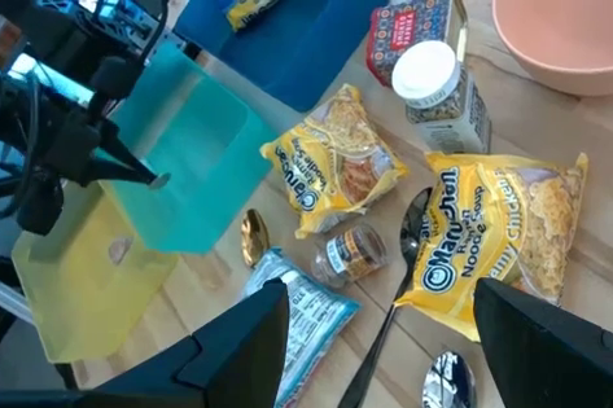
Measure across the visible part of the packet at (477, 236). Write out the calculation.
Actual size ≈ 9.8 cm
Endpoints: (423, 225), (566, 255)
Size in pixels = √((566 - 423)² + (255 - 225)²) = 146 px
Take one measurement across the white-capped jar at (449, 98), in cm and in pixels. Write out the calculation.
Actual size ≈ 5.2 cm
Endpoints: (409, 118), (475, 86)
Size in pixels = √((475 - 409)² + (118 - 86)²) = 73 px
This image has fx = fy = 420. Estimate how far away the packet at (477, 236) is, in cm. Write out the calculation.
Depth = focal length × actual size / size in pixels = 420 × 9.8 / 146 = 28.2 cm
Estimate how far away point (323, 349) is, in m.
0.36
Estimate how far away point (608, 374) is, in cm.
6.1
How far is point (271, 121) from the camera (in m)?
0.51
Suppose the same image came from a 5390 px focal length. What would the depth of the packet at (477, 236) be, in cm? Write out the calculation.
Depth = focal length × actual size / size in pixels = 5390 × 9.8 / 146 = 361.8 cm
